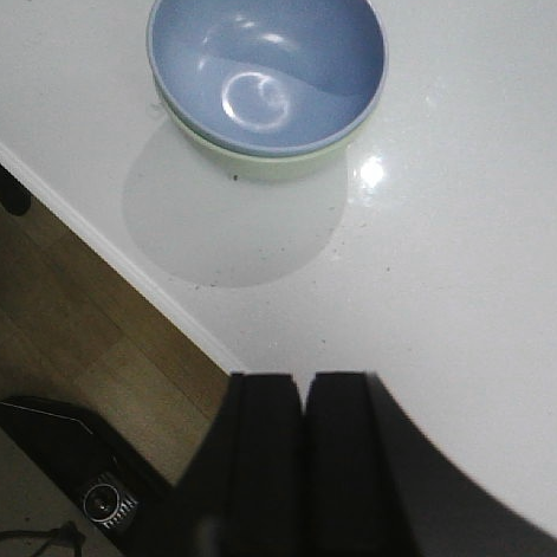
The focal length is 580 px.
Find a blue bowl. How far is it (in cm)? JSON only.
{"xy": [271, 72], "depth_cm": 39.1}
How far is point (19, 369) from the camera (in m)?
1.083
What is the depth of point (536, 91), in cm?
42.3
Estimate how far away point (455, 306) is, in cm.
35.2
